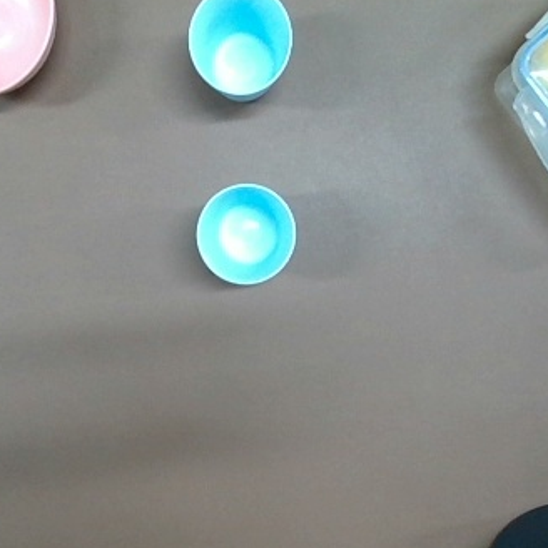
How wide do my fingers need to spread to hold the cup at (239, 35), in mm?
84 mm
